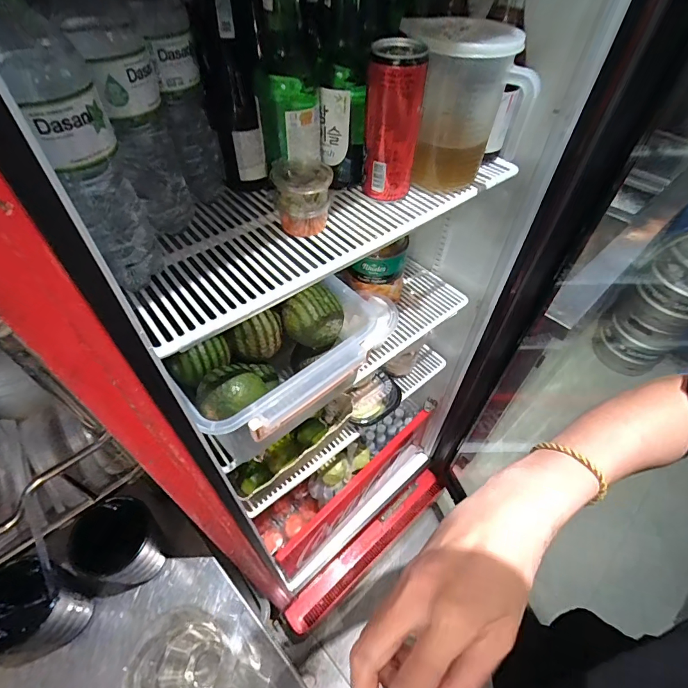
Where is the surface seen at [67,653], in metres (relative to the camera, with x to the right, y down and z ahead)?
(-0.309, 0.346, 0.444)

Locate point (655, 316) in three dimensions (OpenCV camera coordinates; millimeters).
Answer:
(1183, -104, 1508)

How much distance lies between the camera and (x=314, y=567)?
106.8 centimetres

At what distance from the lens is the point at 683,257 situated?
1.398m

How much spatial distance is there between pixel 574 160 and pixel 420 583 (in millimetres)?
548

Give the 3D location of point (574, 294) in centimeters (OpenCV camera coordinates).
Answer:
(46.9, -10.1, 80.7)

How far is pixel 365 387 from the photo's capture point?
2.521ft

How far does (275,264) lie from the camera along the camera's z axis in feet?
1.301

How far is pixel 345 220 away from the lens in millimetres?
449

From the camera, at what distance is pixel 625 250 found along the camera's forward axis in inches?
45.64

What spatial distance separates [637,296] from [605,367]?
1.224 feet

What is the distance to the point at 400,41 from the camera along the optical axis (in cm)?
38.5

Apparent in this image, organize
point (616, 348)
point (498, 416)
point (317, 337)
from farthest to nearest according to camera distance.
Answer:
point (616, 348), point (498, 416), point (317, 337)

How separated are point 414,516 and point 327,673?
0.486 m

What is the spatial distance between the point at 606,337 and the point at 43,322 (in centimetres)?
188.3

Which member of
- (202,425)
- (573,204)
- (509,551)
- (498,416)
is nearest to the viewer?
(509,551)

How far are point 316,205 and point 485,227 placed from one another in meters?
0.380

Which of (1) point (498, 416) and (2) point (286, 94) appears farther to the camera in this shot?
(1) point (498, 416)

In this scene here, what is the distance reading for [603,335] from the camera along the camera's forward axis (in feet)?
5.307

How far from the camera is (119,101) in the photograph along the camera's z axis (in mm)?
310

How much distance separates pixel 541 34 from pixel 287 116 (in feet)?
1.169

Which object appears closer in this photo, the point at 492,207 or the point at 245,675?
the point at 245,675

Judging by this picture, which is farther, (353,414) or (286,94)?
(353,414)
